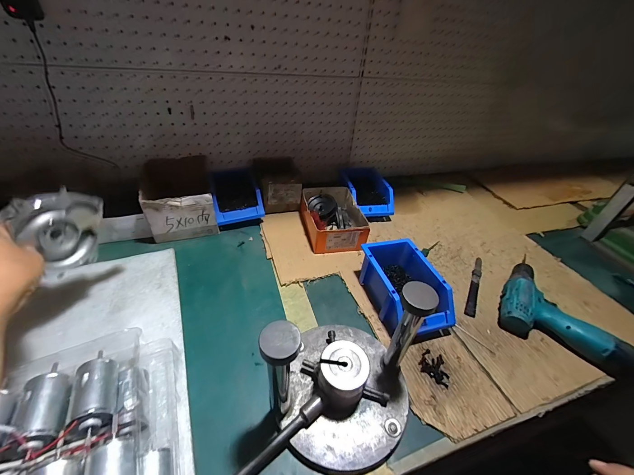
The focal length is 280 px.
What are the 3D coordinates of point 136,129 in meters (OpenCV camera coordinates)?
(-0.425, -0.253, 0.654)

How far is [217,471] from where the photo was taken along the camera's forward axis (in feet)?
1.097

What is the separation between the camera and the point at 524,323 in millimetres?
488

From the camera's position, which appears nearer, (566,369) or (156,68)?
(566,369)

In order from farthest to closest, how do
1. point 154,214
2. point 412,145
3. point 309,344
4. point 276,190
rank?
1. point 412,145
2. point 276,190
3. point 154,214
4. point 309,344

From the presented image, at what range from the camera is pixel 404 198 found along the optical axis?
785mm

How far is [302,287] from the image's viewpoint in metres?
0.565

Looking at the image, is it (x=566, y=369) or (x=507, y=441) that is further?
(x=507, y=441)

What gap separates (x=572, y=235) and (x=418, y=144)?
463mm

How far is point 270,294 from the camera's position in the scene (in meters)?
0.546

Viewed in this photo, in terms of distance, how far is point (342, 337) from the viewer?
1.531 feet

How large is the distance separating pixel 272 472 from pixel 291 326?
203mm

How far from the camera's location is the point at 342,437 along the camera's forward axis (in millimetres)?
359

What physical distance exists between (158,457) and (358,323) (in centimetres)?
33.4

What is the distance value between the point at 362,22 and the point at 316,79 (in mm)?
151

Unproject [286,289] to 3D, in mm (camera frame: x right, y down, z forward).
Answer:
(-62, 104, 558)

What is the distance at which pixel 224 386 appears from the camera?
41.1 centimetres

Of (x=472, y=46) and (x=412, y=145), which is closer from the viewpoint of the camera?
(x=472, y=46)

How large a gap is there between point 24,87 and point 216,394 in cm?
70.2

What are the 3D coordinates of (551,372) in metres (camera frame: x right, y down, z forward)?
(0.383, 0.221, 0.455)

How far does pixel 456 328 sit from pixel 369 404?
0.231 metres

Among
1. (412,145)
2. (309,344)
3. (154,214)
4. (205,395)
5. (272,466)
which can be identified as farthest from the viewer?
(412,145)

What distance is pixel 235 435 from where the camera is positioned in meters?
0.368
